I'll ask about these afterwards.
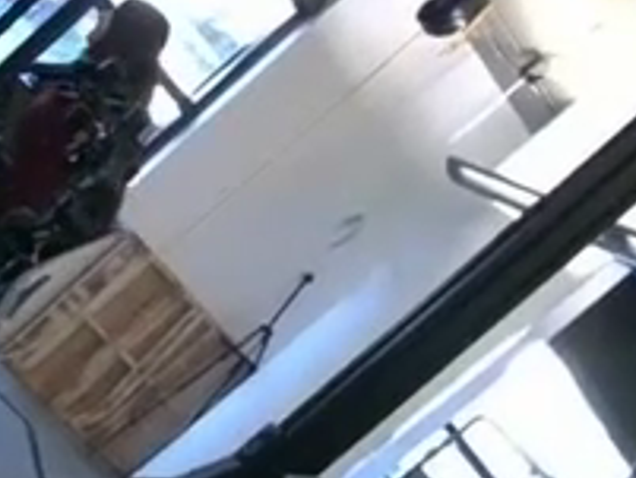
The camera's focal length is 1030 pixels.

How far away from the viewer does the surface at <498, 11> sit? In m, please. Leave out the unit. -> 4.75
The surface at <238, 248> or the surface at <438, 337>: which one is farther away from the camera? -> surface at <238, 248>
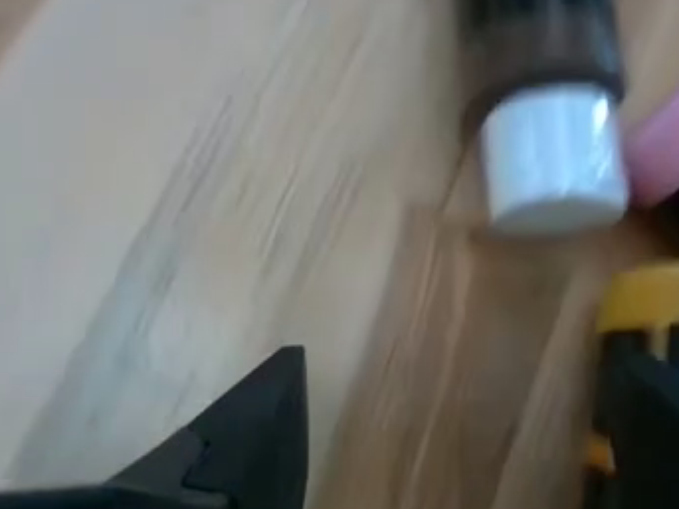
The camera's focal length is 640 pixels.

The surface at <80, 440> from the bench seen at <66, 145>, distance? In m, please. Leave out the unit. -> 0.06
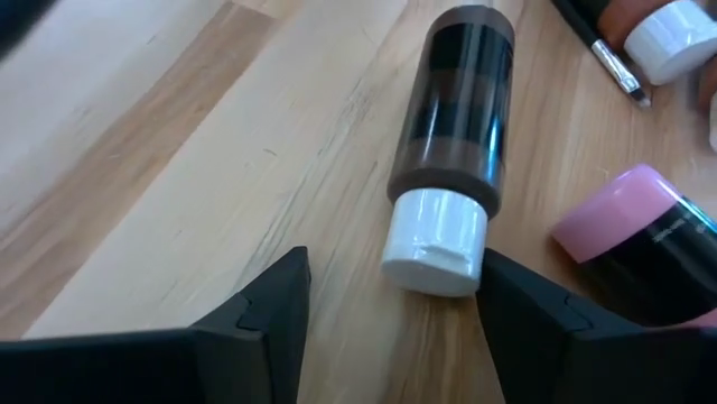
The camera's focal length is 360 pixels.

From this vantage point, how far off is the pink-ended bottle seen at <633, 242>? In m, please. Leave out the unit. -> 0.10
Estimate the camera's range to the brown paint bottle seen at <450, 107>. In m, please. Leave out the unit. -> 0.10
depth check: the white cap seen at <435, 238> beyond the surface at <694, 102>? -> no
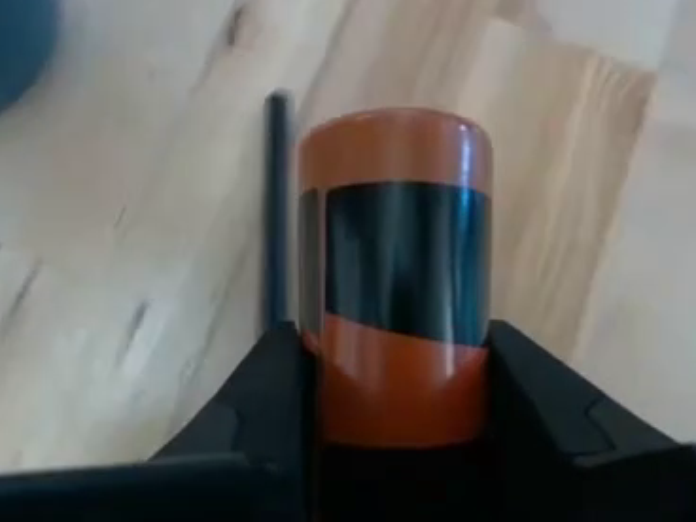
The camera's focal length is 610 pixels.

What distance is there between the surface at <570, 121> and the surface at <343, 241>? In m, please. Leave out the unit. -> 0.08
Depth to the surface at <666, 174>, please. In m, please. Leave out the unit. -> 0.15
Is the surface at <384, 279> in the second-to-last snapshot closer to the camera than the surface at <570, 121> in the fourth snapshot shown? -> yes
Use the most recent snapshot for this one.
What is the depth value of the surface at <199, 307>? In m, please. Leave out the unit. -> 0.14
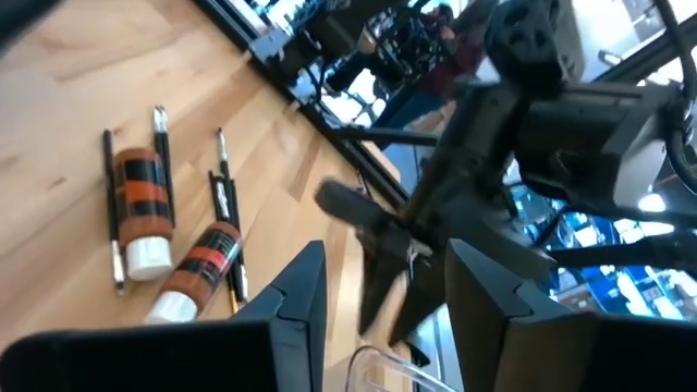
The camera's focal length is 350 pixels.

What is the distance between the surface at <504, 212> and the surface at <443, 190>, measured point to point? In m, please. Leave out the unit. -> 0.04
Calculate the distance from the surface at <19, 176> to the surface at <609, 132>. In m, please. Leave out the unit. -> 0.35
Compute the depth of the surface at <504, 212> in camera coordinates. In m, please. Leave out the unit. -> 0.23
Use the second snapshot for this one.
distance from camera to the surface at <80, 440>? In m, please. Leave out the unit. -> 0.13
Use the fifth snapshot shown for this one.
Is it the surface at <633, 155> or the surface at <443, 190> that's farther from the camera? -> surface at <443, 190>
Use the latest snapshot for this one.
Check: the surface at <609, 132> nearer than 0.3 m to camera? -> yes
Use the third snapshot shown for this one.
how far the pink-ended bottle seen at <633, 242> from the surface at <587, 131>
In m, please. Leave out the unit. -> 0.06
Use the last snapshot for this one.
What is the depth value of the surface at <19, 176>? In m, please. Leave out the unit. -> 0.23
